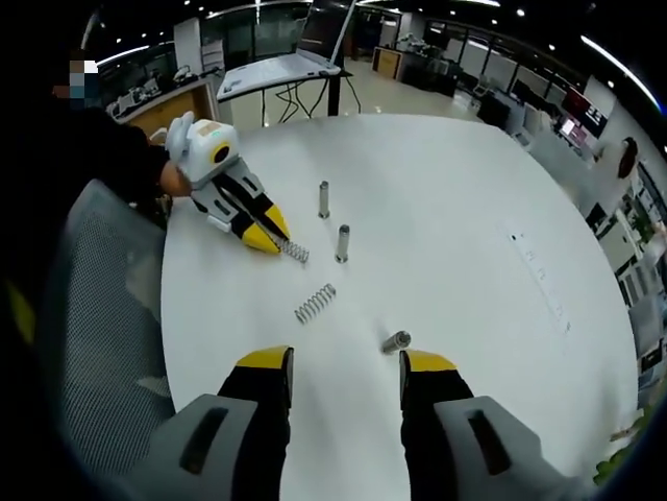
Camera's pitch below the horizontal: 57°
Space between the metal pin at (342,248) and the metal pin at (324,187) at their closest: 6.5 cm
